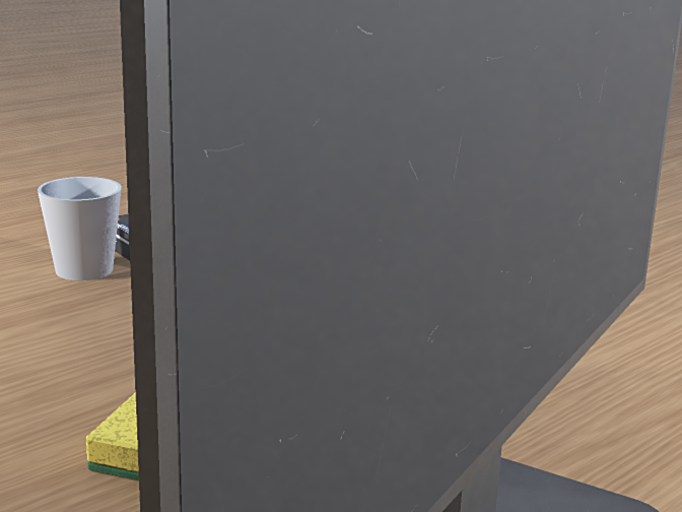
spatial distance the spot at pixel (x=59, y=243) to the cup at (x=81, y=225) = 1.2in
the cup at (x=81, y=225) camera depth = 39.1in
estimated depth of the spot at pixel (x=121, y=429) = 28.1in
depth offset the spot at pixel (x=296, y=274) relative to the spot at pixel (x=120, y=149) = -43.1in
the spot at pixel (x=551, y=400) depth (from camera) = 32.3in
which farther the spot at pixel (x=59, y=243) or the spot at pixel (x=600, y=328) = the spot at pixel (x=59, y=243)
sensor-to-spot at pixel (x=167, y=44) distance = 11.0in
